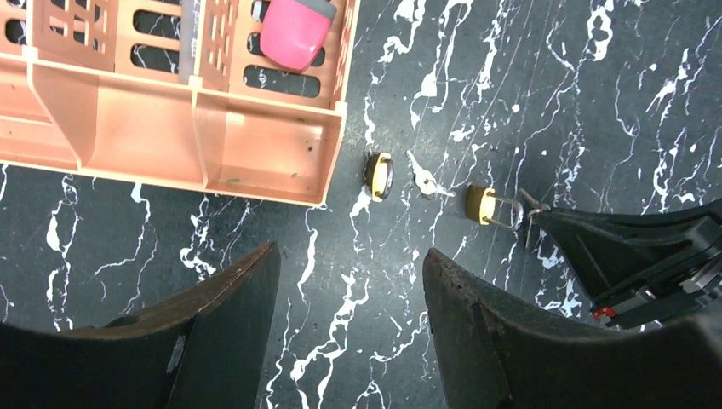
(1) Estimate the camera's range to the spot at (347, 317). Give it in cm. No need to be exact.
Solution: 33 cm, roughly.
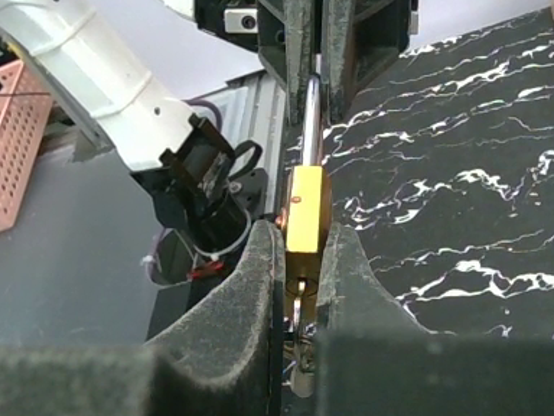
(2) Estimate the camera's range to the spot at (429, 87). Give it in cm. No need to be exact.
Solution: 71 cm, roughly.
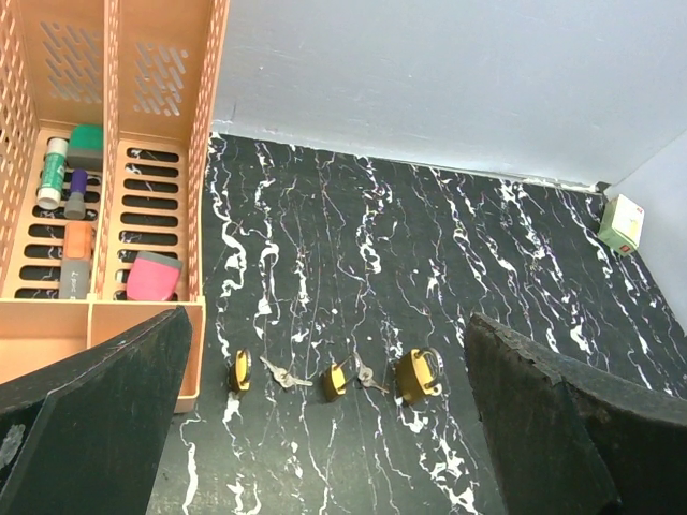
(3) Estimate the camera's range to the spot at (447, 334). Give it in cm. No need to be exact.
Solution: 56 cm, roughly.
